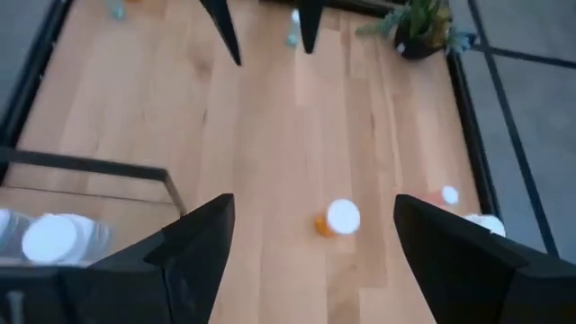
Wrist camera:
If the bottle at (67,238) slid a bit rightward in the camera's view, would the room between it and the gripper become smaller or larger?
Smaller
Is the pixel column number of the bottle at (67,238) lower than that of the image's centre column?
Yes
